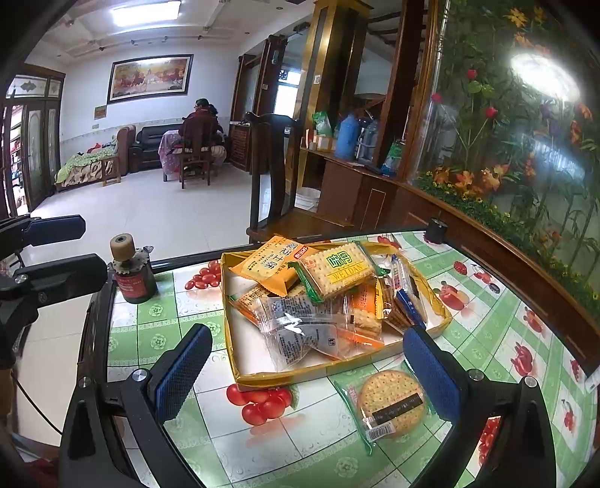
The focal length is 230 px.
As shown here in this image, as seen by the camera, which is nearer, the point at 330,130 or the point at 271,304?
the point at 271,304

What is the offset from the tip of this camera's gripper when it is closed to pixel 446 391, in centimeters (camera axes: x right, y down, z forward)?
(5.0, 1.2, -6.7)

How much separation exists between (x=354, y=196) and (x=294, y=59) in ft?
12.44

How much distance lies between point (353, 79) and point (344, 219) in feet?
4.80

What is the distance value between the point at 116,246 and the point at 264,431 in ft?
0.82

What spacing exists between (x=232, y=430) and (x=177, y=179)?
12.272ft

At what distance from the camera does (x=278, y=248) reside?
0.30m

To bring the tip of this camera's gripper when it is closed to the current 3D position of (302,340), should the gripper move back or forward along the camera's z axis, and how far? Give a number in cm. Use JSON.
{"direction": "forward", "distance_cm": 6.8}

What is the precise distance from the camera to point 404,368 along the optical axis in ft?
0.78

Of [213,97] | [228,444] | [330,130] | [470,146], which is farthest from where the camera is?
[213,97]

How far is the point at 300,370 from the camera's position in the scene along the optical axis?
19.1 centimetres

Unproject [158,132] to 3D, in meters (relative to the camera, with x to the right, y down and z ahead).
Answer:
(-2.975, -2.524, 3.439)

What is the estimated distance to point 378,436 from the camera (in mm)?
155

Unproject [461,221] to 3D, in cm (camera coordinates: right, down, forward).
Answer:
(86.2, -20.1, 105.6)

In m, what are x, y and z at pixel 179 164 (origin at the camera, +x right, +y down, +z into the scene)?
(-1.844, -1.356, 2.790)

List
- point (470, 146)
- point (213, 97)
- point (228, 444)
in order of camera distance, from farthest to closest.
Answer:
point (213, 97) → point (470, 146) → point (228, 444)

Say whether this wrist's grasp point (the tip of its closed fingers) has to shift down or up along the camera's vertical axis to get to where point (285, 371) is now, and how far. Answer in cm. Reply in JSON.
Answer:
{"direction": "down", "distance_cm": 6.9}

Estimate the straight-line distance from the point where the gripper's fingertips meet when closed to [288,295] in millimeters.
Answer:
134

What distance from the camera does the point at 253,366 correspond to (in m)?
0.21

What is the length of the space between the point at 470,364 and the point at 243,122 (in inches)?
186.17

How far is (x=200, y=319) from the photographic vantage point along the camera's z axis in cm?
25.3

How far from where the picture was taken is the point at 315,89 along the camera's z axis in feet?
5.57

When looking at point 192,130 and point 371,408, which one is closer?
point 371,408

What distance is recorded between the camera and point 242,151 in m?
3.77

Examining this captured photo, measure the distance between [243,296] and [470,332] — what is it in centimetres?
35.6

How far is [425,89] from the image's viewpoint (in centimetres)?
100.8

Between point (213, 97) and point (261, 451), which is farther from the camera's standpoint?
point (213, 97)
